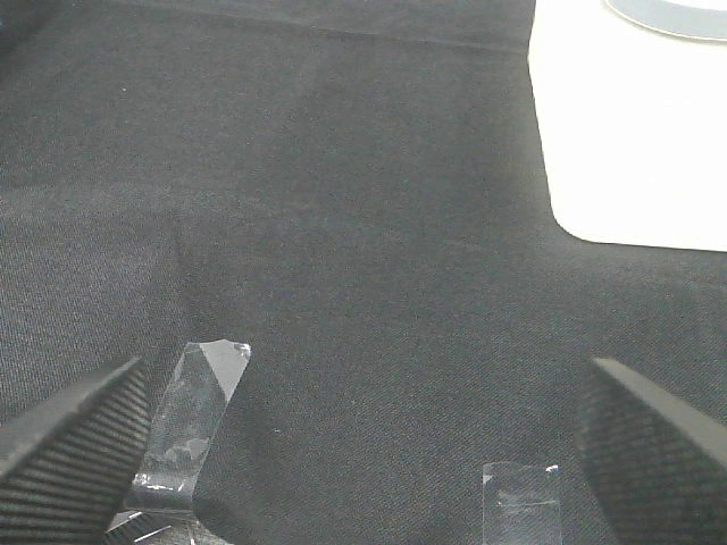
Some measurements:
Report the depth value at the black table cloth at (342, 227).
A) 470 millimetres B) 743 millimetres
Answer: A
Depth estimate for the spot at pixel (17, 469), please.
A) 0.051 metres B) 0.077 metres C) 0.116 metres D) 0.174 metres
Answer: B
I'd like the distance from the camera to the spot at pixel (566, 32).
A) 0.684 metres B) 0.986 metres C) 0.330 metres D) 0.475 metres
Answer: D
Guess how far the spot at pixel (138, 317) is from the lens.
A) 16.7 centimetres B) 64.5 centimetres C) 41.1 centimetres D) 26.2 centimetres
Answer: C
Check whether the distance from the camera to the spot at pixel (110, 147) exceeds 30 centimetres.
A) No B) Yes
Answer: B
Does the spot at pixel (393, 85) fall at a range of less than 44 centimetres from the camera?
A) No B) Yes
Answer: A
